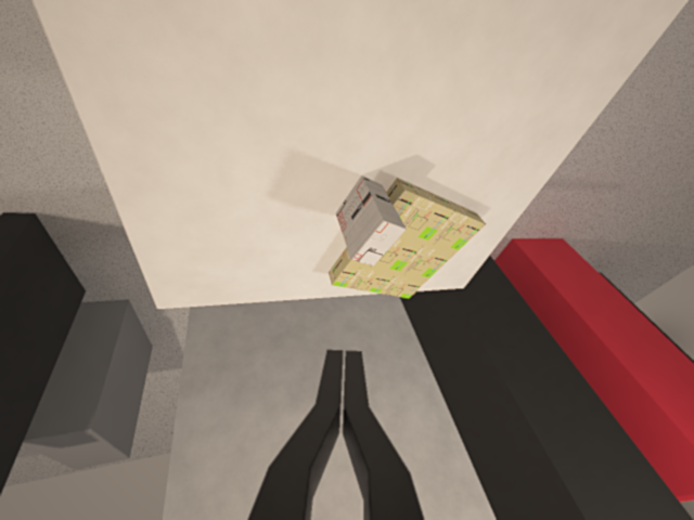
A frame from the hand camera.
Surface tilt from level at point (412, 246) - 0°
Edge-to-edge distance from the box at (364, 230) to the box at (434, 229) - 13 mm
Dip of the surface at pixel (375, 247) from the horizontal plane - 0°
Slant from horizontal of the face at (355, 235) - 90°
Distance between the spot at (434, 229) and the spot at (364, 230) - 151 mm
